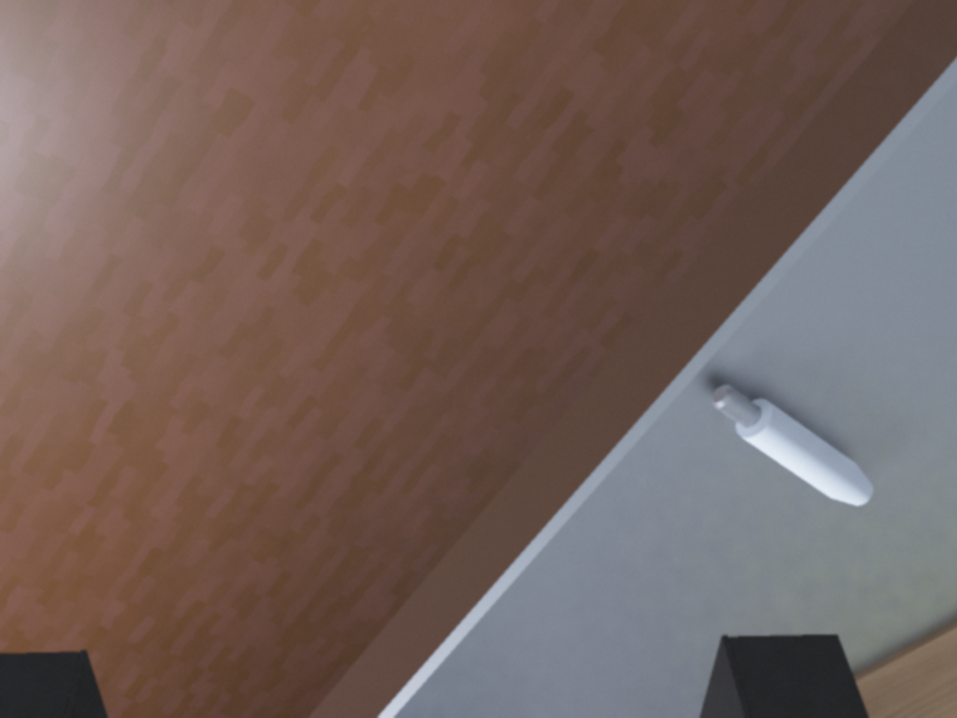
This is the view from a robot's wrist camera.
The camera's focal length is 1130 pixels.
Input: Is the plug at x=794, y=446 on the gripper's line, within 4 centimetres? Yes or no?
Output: no
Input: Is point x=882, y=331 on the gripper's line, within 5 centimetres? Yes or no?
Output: no
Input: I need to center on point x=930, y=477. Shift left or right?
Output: right
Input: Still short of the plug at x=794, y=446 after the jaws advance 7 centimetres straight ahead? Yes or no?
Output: yes
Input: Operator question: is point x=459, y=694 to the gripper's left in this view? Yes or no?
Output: no
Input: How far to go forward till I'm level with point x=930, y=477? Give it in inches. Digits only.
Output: 4.1
